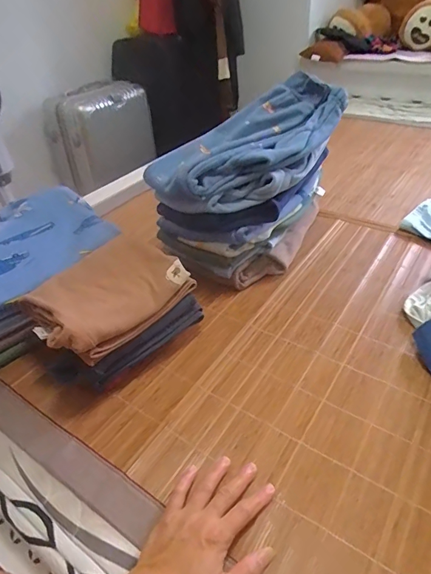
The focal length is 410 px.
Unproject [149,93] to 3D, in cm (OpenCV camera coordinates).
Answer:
(-25.4, -74.9, 156.6)

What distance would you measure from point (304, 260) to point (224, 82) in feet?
3.78

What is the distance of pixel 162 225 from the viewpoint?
73.3 centimetres

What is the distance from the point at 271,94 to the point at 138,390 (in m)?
0.55

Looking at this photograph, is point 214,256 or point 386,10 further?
point 386,10

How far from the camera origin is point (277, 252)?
75.5 centimetres

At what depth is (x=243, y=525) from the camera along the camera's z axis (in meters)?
0.41

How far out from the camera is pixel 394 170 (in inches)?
41.79

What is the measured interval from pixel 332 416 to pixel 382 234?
46.0cm

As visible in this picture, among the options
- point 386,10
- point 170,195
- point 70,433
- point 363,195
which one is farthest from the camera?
point 386,10

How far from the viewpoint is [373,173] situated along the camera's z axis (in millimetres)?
1045

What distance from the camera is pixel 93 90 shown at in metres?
1.43

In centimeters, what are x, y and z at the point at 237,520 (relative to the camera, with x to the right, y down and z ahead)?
(2.2, 23.5, 40.7)

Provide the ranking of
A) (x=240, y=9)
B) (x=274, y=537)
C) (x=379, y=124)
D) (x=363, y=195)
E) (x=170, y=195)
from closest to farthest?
(x=274, y=537)
(x=170, y=195)
(x=363, y=195)
(x=379, y=124)
(x=240, y=9)

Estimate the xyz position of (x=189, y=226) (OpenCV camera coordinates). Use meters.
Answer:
(-0.045, -0.107, 0.710)

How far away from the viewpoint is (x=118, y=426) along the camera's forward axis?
51.4cm

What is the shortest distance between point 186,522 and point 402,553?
8.28 inches

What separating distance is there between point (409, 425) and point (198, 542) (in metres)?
0.29

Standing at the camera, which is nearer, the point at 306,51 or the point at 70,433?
the point at 70,433

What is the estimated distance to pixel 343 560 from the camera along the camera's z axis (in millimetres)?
387

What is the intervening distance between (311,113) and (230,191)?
211mm

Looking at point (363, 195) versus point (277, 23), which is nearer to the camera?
point (363, 195)

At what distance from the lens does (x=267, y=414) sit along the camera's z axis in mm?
520
